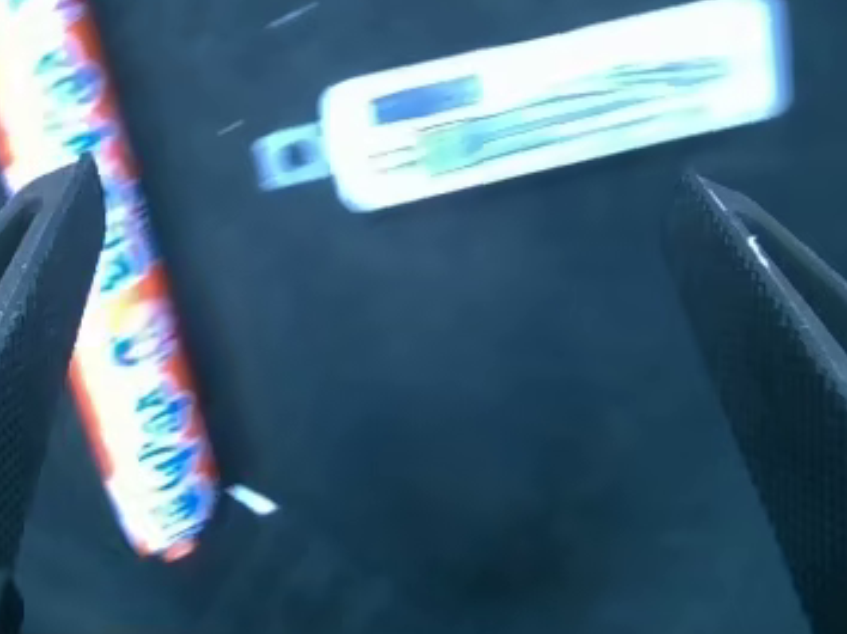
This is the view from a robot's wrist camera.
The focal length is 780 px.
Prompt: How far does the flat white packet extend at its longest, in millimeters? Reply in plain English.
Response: Roughly 141 mm.

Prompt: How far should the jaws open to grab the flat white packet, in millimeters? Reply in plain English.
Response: The flat white packet: about 37 mm.

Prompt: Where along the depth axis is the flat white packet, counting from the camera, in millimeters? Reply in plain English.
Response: 217 mm from the camera.

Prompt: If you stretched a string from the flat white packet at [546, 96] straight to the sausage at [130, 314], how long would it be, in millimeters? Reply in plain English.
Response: Straight line: 128 mm.

